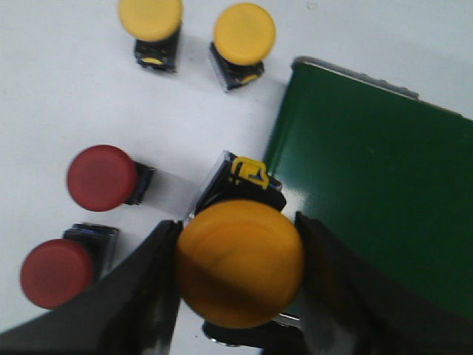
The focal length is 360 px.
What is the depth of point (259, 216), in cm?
10.9
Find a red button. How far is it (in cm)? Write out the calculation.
Position in the image: (102, 175)
Edge pixels: (102, 145), (102, 211)
Span in pixels = 211 − 145 = 66 px
True span ≈ 3.7 cm
Depth = focal length × true span / span in pixels = 360 × 3.7 / 66 = 20.2 cm
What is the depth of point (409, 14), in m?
0.305
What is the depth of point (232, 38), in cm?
21.6
